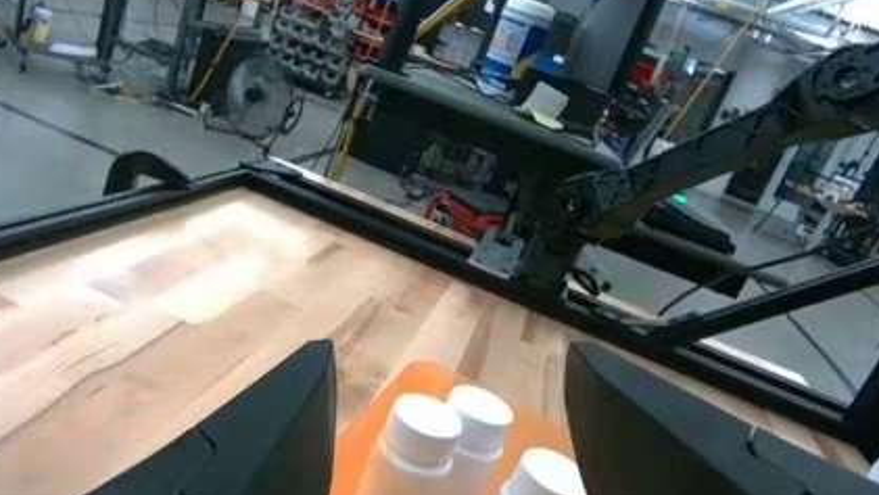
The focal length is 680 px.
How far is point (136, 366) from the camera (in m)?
0.417
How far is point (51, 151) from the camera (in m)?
2.914
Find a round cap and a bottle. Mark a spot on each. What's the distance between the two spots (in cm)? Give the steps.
Round cap: pixel (424, 422), depth ≈ 32.6 cm
Bottle: pixel (408, 468), depth ≈ 32.2 cm
Gap across the image ≈ 2.2 cm
Depth gap = 32.6 - 32.2 = 0.4 cm
Total distance = sqrt(gap across the image^2 + depth gap^2) = sqrt(2.2^2 + 0.4^2) = 2.2 cm
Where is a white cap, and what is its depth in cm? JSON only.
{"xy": [485, 414], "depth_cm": 35.1}
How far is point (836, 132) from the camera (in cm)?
54.4
